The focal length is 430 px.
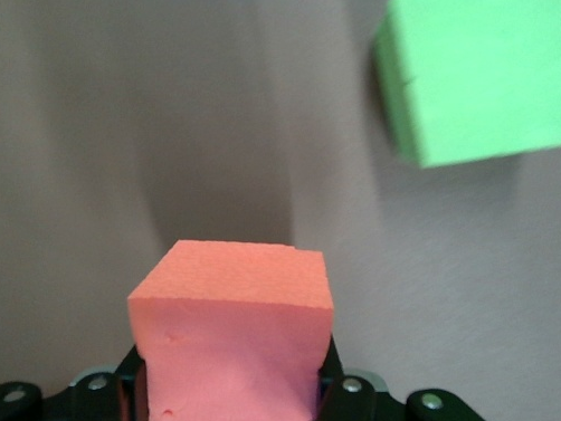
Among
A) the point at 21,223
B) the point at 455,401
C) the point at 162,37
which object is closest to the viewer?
the point at 455,401

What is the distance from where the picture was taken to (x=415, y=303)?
22.1cm

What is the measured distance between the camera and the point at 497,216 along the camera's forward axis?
20.8 centimetres

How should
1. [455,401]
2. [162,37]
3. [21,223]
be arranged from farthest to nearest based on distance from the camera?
1. [21,223]
2. [162,37]
3. [455,401]

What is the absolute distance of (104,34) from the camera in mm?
212

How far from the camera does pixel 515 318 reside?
8.54 inches

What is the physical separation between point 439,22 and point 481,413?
0.195 metres

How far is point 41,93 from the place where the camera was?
8.72 inches

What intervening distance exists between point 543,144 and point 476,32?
0.043 meters

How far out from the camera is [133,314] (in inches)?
4.87

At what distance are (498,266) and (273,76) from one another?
143 mm

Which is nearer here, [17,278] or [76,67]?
[76,67]

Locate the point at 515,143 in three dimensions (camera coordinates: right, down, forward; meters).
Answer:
(0.078, -0.022, 0.145)

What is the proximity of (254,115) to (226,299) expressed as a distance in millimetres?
116

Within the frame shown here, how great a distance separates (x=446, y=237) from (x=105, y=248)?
0.583ft

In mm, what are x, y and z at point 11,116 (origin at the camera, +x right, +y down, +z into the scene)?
(-145, -51, 226)

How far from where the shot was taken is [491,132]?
0.477ft

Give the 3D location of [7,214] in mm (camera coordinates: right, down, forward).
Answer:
(-154, 3, 237)

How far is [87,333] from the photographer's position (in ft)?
0.807

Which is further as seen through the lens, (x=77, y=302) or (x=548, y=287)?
(x=77, y=302)

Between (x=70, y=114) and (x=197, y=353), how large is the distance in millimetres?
159

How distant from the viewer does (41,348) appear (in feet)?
0.826
